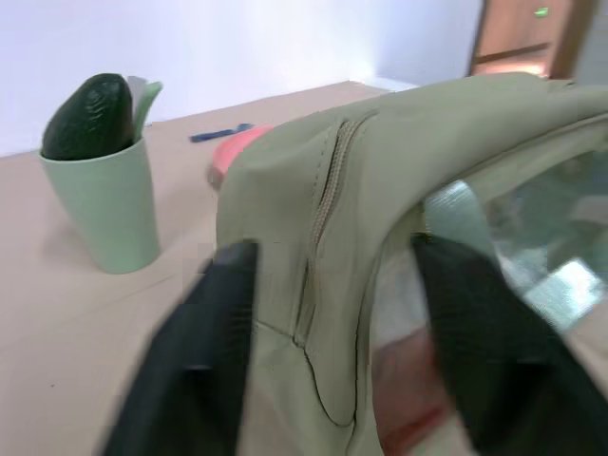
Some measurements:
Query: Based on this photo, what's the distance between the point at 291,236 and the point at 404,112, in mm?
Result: 57 millimeters.
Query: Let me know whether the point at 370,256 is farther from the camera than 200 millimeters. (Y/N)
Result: N.
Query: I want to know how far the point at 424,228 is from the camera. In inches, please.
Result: 4.2 inches.
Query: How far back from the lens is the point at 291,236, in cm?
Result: 13.1 centimeters.
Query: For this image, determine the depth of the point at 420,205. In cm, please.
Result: 10.4 centimeters.
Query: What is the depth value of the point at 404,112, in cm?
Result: 12.8 centimeters.
